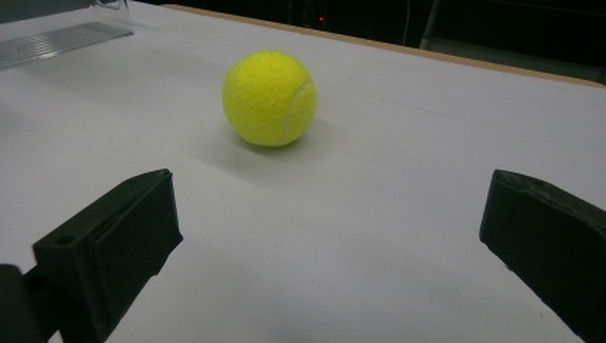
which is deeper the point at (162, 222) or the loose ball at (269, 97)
the loose ball at (269, 97)

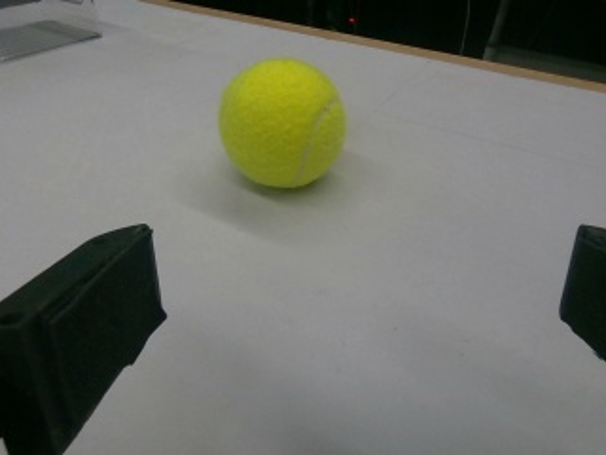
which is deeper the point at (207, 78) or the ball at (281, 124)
the point at (207, 78)

